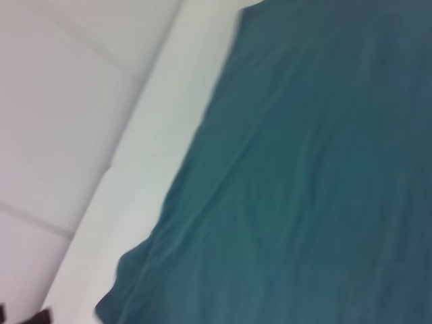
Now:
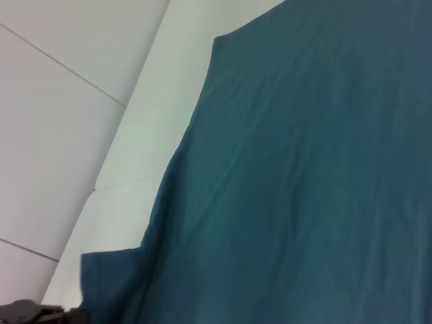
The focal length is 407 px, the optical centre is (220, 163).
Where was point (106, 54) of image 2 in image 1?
[124, 31]
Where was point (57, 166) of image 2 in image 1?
[74, 141]
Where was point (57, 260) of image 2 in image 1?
[72, 236]
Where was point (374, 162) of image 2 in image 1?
[398, 130]
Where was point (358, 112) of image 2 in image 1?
[383, 81]
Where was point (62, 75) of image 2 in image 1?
[80, 51]
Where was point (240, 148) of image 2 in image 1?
[258, 121]
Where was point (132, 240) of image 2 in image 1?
[148, 214]
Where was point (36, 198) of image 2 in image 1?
[54, 172]
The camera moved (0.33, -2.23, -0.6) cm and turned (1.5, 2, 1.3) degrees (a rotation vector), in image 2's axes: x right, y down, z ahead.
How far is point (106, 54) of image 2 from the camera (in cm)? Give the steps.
In image 1: (124, 31)
Lens distortion: small
With the camera's turn undone = (124, 31) rotated by (-1.5, -2, -1.3) degrees = (107, 44)
Shift in y = 44 − 54 = -10 px
Pixels from centre = 44 − 163 = -119 px
Depth = (focal length × move down − pixels from centre × move ahead) ÷ shift = (407 × (-2.23) − (-119) × (-0.6)) ÷ (-10) = (-907.61 − 71.4) ÷ (-10) = -979.01 ÷ (-10) = 97.9 cm
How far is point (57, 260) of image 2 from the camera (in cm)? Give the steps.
In image 1: (72, 236)
Lens distortion: small
With the camera's turn undone = (72, 236) rotated by (-1.5, -2, -1.3) degrees = (57, 252)
Shift in y = 252 − 260 = -8 px, too small to triangulate
Depth ≈ 83.1 cm
